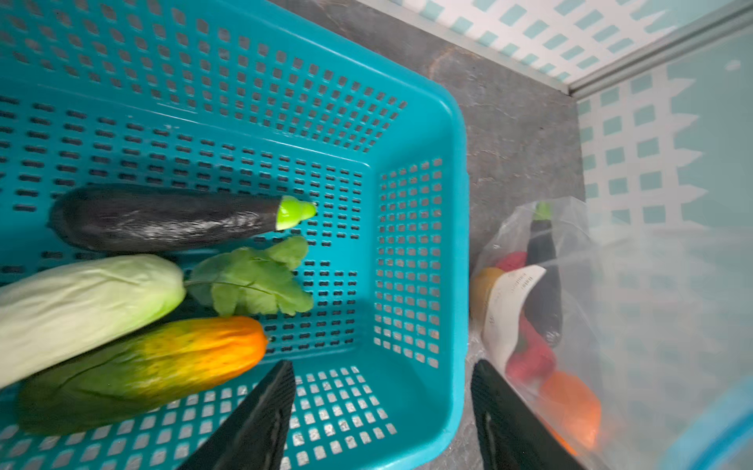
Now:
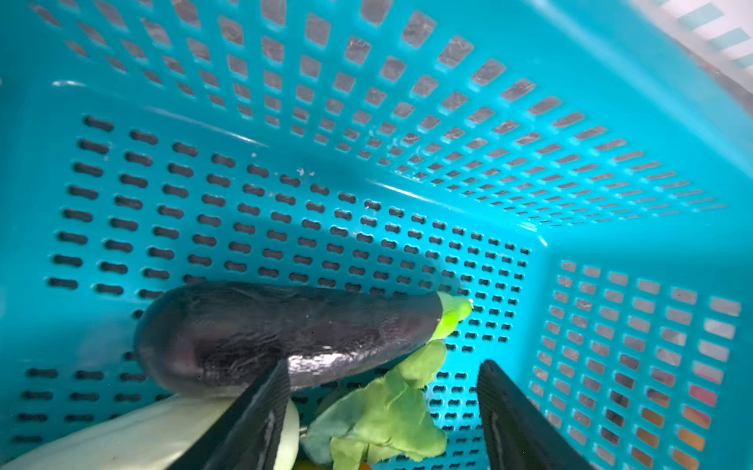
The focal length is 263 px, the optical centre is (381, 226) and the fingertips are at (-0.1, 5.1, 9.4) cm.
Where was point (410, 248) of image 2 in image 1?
[264, 174]
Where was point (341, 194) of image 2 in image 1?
[202, 140]
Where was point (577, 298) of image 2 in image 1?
[389, 193]
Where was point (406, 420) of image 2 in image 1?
[270, 274]
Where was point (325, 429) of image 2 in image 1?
[202, 275]
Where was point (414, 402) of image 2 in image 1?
[278, 269]
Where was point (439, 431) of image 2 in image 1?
[307, 295]
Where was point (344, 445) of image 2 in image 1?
[221, 290]
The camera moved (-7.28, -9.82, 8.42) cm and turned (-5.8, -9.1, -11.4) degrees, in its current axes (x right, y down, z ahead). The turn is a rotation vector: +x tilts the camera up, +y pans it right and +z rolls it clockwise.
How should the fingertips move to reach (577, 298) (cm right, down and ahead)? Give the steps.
Match in image 1: (389, 193)
Lens distortion: small
With the camera's turn undone = (389, 193) rotated by (5.8, 9.1, 11.4) degrees = (441, 171)
Disparity in x = 441 - 577 = -136 px
Pixels from centre = 441 - 381 = 60 px
Depth = (focal length · move right - pixels from centre · move ahead) / disparity = (263 · (-7.28) - 60 · 8.42) / (-136) = (-1914.64 - 505.2) / (-136) = -2419.84 / (-136) = 17.8 cm
Right of the camera ≈ 13.2 cm
Down from the camera ≈ 4.6 cm
From the fingertips = (right, down, depth) - fingertips = (13.2, 4.6, 17.8) - (-0.1, 5.1, 9.4) = (13.3, -0.5, 8.4) cm
If I closed now, would that point be between the fingertips? no
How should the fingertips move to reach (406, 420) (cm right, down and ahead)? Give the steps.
Match in image 1: (270, 274)
Lens distortion: small
With the camera's turn undone = (270, 274) rotated by (5.8, 9.1, 11.4) degrees = (313, 228)
Disparity in y = 228 - 420 = -192 px
Pixels from centre = 228 - 226 = 2 px
Depth = (focal length · move down - pixels from centre · move ahead) / disparity = (263 · (-9.82) - 2 · 8.42) / (-192) = (-2582.66 - 16.84) / (-192) = -2599.5 / (-192) = 13.5 cm
Right of the camera ≈ 1.3 cm
Down from the camera ≈ 9.3 cm
From the fingertips = (right, down, depth) - fingertips = (1.3, 9.3, 13.5) - (-0.1, 5.1, 9.4) = (1.4, 4.2, 4.1) cm
If I closed now, would that point be between the fingertips? no
